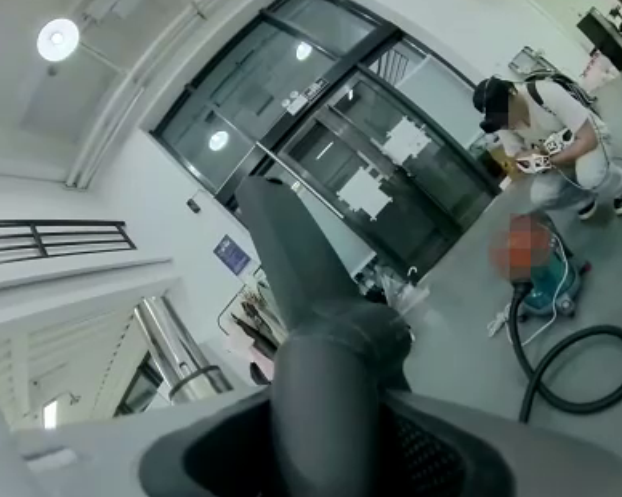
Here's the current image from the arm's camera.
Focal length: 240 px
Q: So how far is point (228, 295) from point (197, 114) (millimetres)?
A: 2850
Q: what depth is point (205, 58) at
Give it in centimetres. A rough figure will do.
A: 323
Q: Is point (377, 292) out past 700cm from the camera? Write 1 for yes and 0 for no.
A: 0
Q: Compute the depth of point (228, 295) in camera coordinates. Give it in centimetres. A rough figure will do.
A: 298
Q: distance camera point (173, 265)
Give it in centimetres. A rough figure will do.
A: 313
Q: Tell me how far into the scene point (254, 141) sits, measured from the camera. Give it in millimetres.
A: 3274
